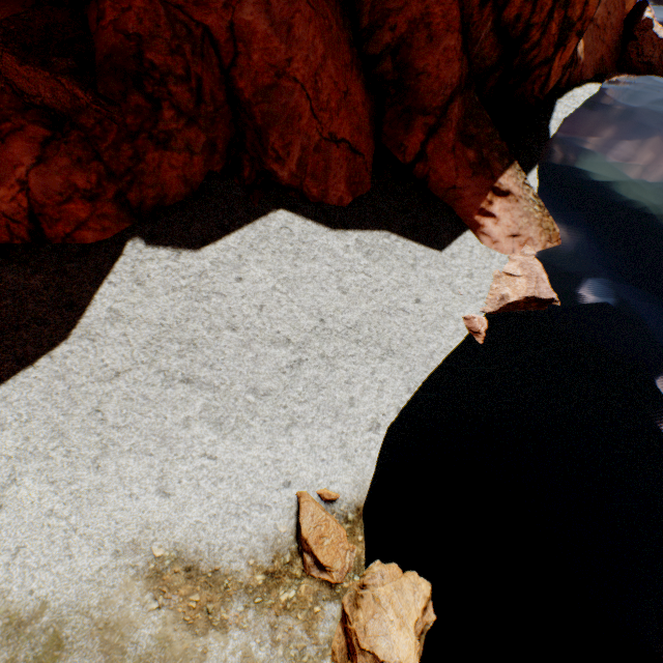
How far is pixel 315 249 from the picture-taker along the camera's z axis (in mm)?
9039

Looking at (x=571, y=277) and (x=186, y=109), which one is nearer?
(x=186, y=109)

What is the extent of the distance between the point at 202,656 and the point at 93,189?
9.17 m

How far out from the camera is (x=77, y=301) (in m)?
7.30

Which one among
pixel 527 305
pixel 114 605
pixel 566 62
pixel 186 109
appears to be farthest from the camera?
pixel 566 62

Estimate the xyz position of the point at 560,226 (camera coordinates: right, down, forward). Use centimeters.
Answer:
(888, -407, 1283)

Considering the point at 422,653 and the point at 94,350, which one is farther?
the point at 94,350

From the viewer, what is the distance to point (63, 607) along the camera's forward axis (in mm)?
5180

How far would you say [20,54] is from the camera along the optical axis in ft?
22.2

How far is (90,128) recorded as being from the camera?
715 cm

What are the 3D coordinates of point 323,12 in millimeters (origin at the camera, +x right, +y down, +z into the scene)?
(-220, -9009, 9375)

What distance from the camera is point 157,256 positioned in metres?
7.86

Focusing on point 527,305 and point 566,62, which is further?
point 566,62

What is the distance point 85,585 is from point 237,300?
18.9ft

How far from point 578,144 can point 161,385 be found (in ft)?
69.4

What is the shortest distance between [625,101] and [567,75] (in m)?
4.28

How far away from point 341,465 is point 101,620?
465 centimetres

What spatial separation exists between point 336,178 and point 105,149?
563 centimetres

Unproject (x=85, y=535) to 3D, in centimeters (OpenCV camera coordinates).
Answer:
(-422, 349, 568)

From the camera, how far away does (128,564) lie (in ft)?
18.4

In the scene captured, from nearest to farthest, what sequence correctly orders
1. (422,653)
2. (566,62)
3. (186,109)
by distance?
(422,653) → (186,109) → (566,62)

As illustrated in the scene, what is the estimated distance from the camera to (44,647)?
493cm

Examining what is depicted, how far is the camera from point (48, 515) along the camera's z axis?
573 cm
